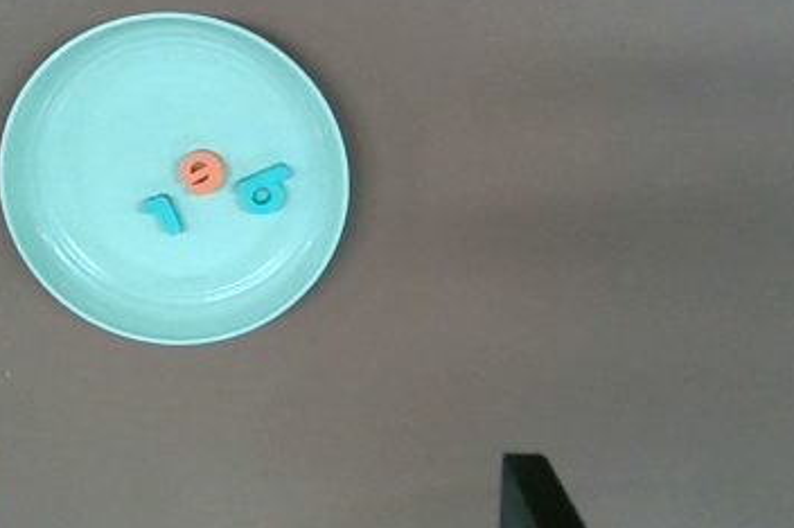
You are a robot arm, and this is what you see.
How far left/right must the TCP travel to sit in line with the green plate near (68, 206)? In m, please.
Centering the tool tip on the green plate near (68, 206) calls for a sideways translation of 0.129 meters to the left.
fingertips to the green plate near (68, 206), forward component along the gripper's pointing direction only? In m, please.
Only counting the approach direction, the green plate near (68, 206) is forward of the fingertip plane by 0.357 meters.
